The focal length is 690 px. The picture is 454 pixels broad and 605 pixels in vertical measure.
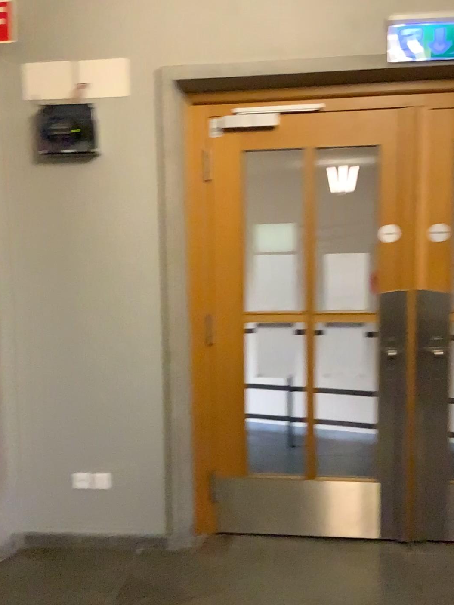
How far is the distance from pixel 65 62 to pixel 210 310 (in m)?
1.47

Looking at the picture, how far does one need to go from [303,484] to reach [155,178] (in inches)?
70.3

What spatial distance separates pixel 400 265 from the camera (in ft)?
11.5

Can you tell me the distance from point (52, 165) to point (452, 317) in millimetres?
2196

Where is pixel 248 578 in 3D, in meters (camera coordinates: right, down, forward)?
(0.10, 1.31, 3.23)

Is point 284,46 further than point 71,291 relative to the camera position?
No

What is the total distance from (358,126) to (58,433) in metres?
2.23

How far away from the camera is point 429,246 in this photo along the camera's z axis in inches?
138

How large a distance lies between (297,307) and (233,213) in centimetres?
60

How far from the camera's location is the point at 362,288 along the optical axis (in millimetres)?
3569

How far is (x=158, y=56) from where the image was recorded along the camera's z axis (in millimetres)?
3437

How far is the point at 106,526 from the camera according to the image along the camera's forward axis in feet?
12.0

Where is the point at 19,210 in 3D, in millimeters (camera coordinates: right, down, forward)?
(-1075, -476, 3577)

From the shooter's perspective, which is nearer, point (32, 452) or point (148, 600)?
point (148, 600)

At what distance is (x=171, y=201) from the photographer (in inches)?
139

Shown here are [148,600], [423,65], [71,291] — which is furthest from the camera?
[71,291]

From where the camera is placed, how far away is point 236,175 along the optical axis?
11.8 ft

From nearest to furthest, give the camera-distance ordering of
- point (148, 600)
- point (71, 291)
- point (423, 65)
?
point (148, 600)
point (423, 65)
point (71, 291)

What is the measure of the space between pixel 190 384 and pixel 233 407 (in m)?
0.26

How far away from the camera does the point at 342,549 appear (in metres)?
3.53

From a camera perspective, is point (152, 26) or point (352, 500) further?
point (352, 500)

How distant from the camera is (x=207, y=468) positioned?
373 cm

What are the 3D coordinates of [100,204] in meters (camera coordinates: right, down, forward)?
(-0.65, -0.50, 3.53)
